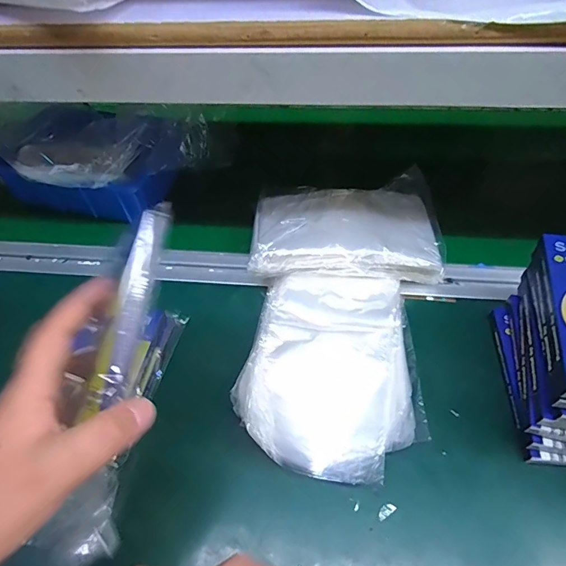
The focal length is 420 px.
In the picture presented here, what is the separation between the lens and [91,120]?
43.6 centimetres

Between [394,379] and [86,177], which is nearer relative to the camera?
[394,379]

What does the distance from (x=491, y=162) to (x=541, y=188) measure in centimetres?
10.3

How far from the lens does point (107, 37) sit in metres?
0.297

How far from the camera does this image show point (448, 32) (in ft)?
0.877

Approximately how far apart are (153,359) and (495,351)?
301 mm

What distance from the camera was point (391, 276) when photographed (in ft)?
1.349

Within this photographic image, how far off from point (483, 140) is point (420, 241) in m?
0.505

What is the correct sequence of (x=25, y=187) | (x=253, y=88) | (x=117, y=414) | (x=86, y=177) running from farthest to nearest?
(x=25, y=187), (x=86, y=177), (x=253, y=88), (x=117, y=414)

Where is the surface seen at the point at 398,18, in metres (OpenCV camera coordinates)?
(0.074, -0.168, 0.268)

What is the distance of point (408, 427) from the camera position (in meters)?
0.321

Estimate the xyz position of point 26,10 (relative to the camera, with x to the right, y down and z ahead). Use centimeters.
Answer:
(-17.5, -18.6, 28.7)

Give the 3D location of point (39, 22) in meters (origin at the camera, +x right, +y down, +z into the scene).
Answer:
(-0.169, -0.181, 0.292)

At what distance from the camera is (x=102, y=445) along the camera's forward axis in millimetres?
203

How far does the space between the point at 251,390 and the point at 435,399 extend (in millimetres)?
155

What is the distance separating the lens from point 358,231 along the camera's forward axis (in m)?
0.412

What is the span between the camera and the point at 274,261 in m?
0.399

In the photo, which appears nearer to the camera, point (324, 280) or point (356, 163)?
point (324, 280)

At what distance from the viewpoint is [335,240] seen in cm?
40.5

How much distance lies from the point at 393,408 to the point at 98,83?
34.1 cm

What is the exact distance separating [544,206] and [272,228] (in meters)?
0.646

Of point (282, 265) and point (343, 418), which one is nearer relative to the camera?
point (343, 418)

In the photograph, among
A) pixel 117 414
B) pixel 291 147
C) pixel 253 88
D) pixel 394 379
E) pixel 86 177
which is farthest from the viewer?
pixel 291 147
